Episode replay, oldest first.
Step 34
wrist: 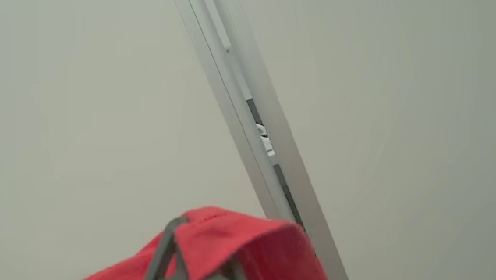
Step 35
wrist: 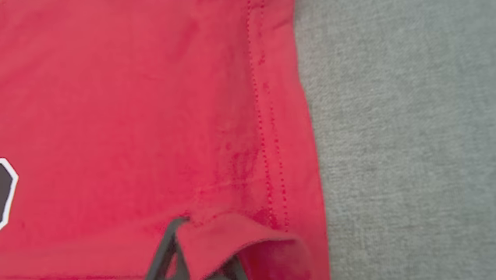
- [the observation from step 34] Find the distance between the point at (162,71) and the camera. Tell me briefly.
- About 0.552 metres.
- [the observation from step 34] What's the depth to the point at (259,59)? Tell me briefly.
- Roughly 0.519 metres.
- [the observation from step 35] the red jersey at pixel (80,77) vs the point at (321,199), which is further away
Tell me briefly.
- Looks like the red jersey at pixel (80,77).
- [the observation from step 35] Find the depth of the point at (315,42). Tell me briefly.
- Somewhere near 0.150 metres.
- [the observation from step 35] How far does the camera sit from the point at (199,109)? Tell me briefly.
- Depth: 0.138 metres.
